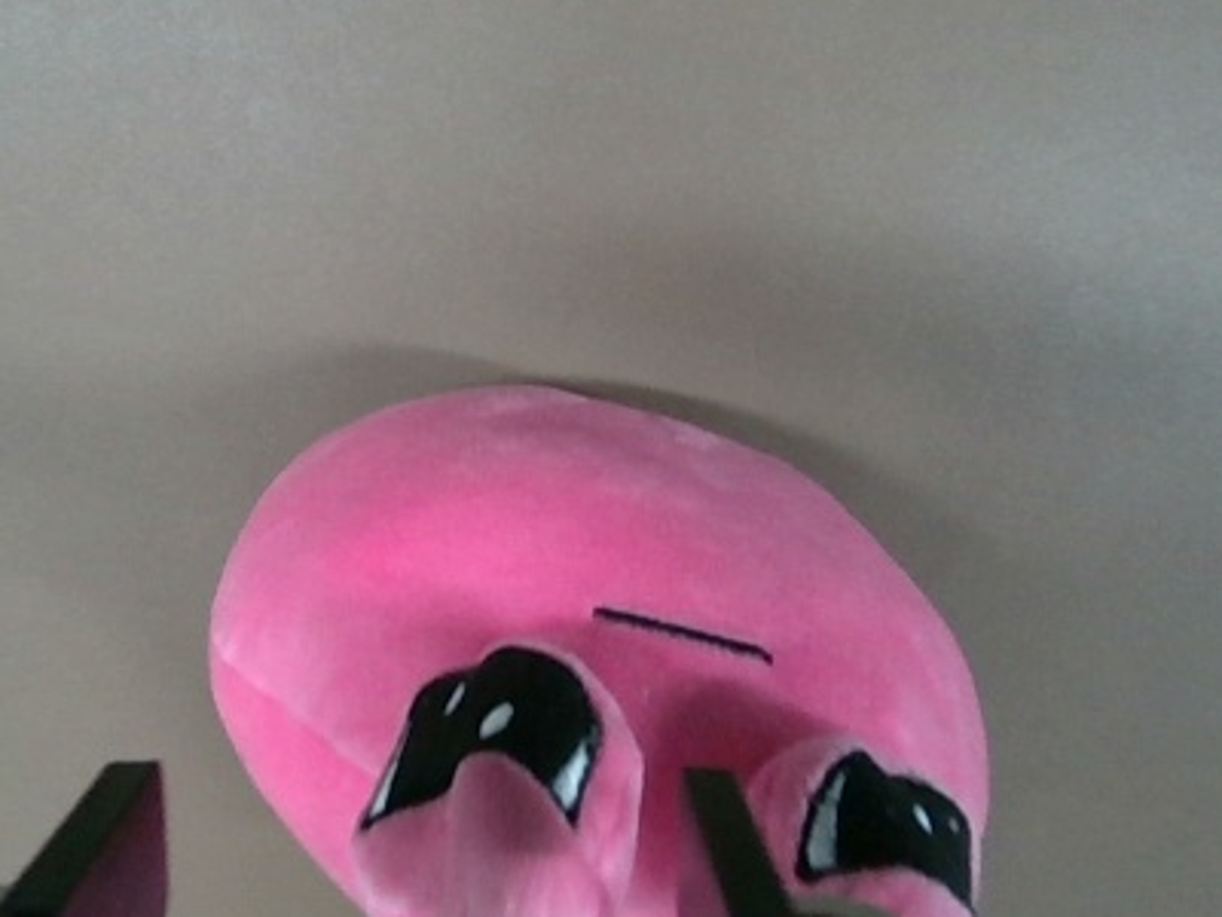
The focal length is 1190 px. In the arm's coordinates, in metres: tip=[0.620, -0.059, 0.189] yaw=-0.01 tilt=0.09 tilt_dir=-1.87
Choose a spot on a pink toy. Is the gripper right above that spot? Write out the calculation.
Pink toy: at (548, 585)
Going straight down, the gripper lands at: (431, 777)
Gap right in the image ≈ 0.020 m
Gap up in the image ≈ 0.017 m
Image right, in the arm's axes = (cos(yaw), sin(yaw)) = (cos(-0.01), sin(-0.01)) = (1.000, -0.010)
Image up, in the arm's axes = (-sin(yaw), cos(yaw)) = (0.010, 1.000)
Move = gap right × image right + gap up × image up = 0.020 × (1.000, -0.010) + 0.017 × (0.010, 1.000) = (0.020, 0.017) m
Target = tip + move = (0.620, -0.059) + (0.020, 0.017) = (0.640, -0.042) m
Distance to move = √(0.020² + 0.017²) = 0.026 m
Lined up (within 0.02 m)? 0.026 ≥ 0.02, so no
